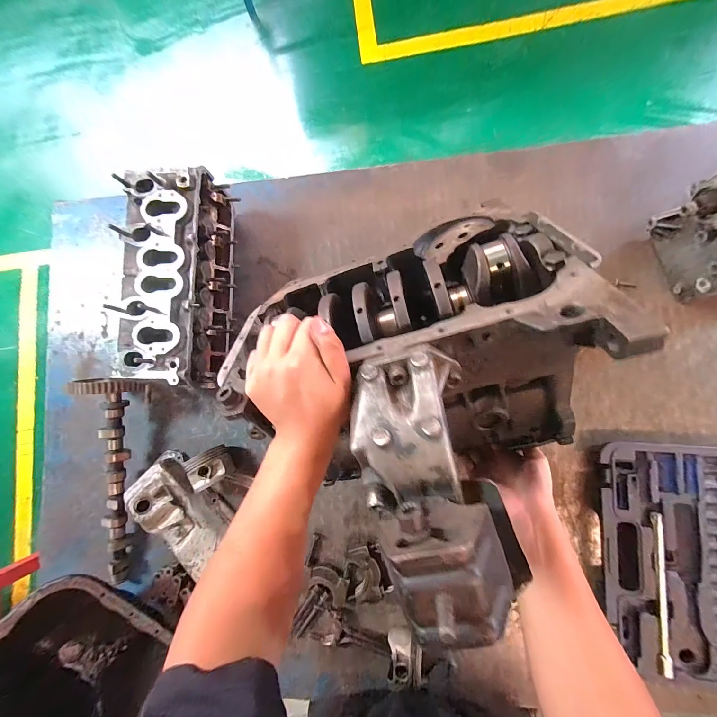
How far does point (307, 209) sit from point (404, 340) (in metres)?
0.533

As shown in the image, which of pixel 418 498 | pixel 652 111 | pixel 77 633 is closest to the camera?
pixel 418 498

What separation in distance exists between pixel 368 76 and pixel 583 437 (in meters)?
1.775

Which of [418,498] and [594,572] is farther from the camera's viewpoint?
[594,572]

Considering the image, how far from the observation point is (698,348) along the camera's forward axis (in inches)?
22.81

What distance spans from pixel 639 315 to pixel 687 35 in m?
1.876

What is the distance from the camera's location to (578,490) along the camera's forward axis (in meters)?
0.582

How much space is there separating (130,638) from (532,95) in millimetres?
2252

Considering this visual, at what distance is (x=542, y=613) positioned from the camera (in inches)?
13.73

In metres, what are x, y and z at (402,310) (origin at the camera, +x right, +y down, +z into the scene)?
(0.048, -0.053, 0.329)

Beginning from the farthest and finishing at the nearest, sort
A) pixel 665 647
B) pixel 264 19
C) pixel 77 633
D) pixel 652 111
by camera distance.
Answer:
pixel 264 19
pixel 652 111
pixel 77 633
pixel 665 647

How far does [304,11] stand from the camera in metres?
1.493

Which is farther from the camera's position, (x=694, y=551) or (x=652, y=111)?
(x=652, y=111)

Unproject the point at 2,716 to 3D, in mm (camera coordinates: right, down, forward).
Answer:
(-588, 591, 497)

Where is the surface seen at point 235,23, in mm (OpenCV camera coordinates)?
(-656, -1779, 1601)

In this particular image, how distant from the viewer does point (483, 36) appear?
1.382 meters

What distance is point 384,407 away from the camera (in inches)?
9.91

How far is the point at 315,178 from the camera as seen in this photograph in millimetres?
668

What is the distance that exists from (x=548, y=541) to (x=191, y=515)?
2.000 feet

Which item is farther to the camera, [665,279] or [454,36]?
[454,36]

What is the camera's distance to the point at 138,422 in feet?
2.212

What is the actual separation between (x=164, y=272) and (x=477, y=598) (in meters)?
0.604

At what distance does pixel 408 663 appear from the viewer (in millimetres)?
508
